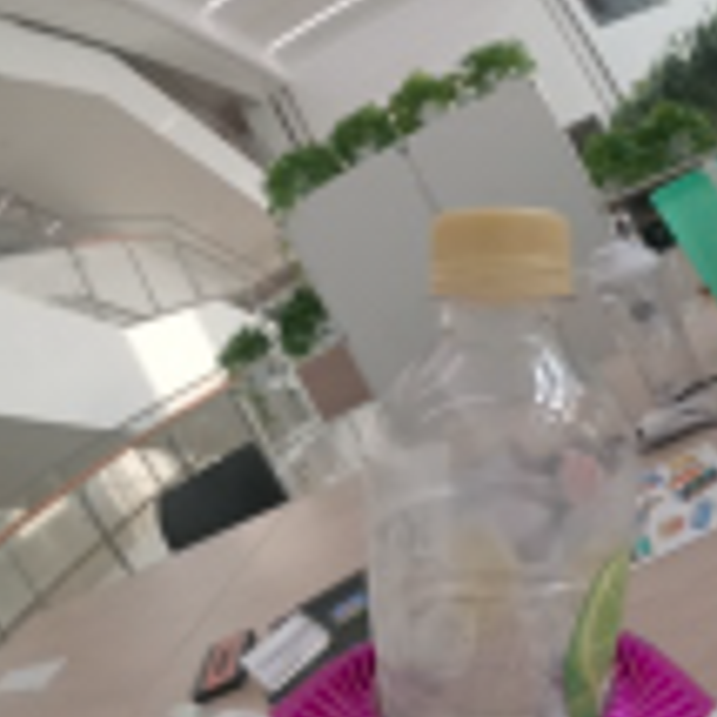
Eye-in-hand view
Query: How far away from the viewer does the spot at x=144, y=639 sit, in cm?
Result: The depth is 94 cm.
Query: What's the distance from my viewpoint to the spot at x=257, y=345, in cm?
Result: That's 355 cm.
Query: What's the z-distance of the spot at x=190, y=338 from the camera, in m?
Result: 5.42 m, roughly.
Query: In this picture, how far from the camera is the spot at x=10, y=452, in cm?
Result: Maybe 340 cm.
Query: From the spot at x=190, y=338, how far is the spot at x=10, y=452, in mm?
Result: About 2308 mm, straight-line.
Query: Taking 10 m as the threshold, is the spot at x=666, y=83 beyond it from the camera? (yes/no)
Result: no
